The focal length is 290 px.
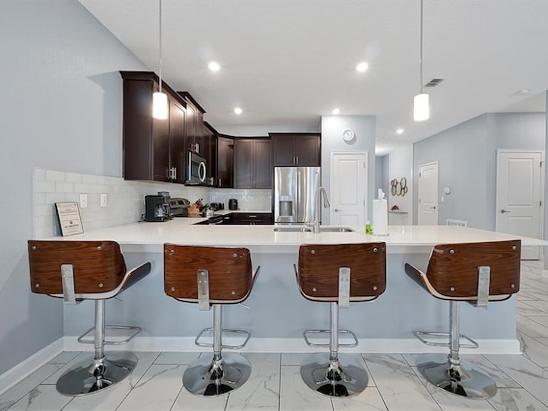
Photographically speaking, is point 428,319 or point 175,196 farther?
point 175,196

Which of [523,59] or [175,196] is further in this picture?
[175,196]

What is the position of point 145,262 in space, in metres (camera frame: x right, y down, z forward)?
(-0.93, 0.42, 2.13)

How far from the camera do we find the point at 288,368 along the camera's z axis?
193 cm

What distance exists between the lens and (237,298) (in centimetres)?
157

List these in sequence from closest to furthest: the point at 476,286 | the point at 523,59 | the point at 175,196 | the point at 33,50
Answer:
the point at 476,286 < the point at 33,50 < the point at 523,59 < the point at 175,196

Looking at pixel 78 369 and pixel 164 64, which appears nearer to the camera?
pixel 78 369

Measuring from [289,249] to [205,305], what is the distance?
0.65 metres

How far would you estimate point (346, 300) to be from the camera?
1.52 metres

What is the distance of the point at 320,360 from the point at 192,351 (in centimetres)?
93

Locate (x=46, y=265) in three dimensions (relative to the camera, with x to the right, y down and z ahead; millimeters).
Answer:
(-1229, 327, 1607)

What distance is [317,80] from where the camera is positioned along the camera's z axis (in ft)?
11.6

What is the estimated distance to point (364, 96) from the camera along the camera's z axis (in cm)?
409

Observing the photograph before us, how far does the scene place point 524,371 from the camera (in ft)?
6.03

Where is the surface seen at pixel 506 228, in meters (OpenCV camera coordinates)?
(4.05, 0.40, 4.91)

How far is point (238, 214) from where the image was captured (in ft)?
17.3

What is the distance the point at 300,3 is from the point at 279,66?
103cm

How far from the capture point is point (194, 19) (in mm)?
2405

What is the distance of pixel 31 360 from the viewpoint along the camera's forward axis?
1.90 meters

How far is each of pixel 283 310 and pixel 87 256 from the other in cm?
131

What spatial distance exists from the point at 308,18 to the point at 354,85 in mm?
1508

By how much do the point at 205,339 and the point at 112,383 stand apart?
0.61 m

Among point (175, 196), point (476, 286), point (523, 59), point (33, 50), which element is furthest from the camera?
point (175, 196)
